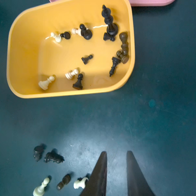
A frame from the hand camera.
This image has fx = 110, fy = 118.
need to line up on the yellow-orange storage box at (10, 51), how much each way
Left: 204 mm and up: 66 mm
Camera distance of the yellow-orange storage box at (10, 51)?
215 mm
